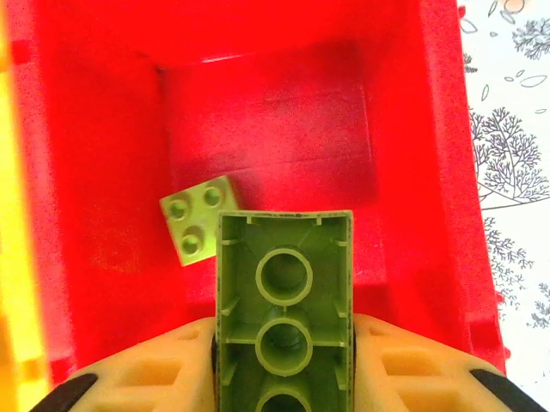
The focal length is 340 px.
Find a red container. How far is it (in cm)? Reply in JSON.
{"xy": [327, 103], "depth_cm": 15.8}
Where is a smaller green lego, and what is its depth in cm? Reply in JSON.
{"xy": [190, 209], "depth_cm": 14.3}
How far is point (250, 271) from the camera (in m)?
0.086
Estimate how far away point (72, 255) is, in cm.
9.4
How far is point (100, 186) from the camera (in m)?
0.107
